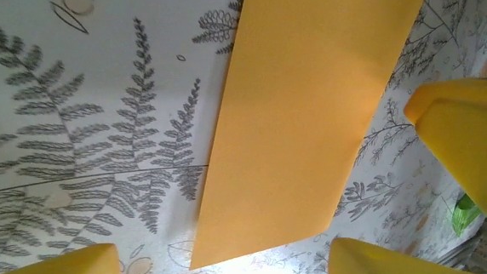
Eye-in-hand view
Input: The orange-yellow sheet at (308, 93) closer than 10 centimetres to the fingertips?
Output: Yes
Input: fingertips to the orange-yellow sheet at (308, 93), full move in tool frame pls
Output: 3.7 centimetres to the right; 2.6 centimetres up; 6.6 centimetres forward
